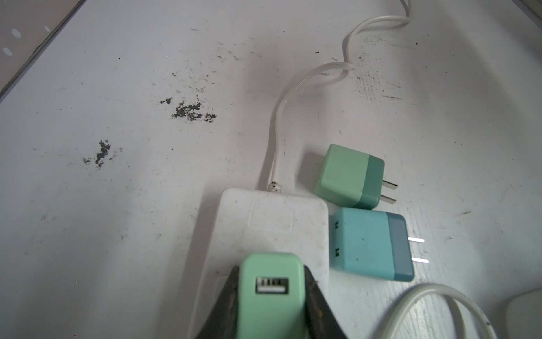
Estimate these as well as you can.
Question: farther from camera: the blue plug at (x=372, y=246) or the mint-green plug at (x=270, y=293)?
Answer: The blue plug is farther.

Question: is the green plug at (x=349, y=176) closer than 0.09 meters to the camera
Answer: No.

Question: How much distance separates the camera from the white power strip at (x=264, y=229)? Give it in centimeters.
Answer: About 12.7 centimeters.

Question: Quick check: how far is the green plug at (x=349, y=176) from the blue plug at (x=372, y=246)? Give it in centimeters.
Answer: Close to 4.9 centimeters.

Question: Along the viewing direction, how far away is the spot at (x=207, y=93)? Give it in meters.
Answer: Roughly 0.221 meters.

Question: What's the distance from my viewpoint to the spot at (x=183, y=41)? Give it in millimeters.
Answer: Roughly 262 millimeters from the viewpoint.

